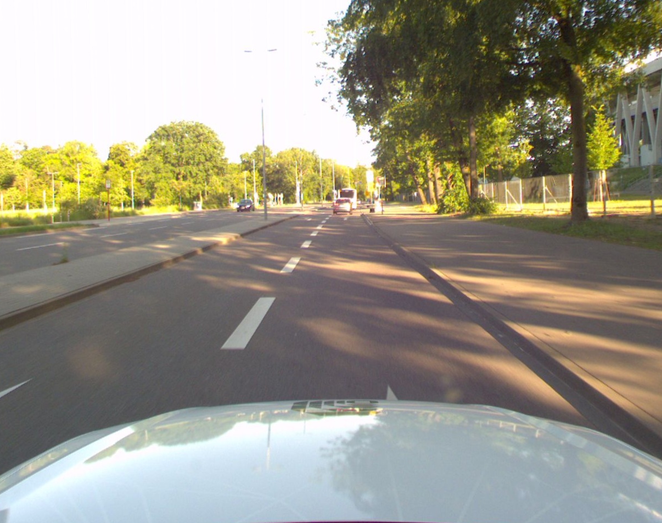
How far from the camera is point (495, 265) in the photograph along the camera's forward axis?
1041 cm

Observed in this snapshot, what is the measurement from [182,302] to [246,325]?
177cm

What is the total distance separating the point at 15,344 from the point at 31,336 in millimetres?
378

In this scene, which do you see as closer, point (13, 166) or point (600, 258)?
point (600, 258)

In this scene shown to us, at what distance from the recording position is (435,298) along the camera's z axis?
26.9 feet

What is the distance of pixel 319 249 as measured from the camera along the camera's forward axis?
16.1 metres

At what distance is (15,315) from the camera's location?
6877 mm

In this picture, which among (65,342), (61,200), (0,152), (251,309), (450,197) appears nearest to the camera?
(65,342)

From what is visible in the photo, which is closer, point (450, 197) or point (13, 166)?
point (450, 197)

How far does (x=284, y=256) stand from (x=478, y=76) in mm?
8688

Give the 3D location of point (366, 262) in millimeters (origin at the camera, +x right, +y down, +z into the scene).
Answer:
(871, -12, 12902)

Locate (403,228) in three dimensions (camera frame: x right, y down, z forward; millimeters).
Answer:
(3186, -1472, 23215)

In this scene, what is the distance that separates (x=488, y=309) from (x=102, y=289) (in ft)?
21.1

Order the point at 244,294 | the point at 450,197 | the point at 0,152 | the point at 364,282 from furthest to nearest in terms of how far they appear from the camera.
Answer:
the point at 0,152, the point at 450,197, the point at 364,282, the point at 244,294

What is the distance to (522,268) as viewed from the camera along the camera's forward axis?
9.91m

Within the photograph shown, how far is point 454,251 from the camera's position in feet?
44.1

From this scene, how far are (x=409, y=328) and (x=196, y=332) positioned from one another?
8.10ft

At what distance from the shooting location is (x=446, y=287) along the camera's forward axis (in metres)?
9.11

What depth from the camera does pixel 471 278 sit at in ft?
30.2

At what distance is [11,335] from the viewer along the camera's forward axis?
6284 millimetres

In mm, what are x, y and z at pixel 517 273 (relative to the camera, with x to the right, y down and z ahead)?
(3231, 175, 9329)

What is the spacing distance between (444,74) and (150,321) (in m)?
13.6
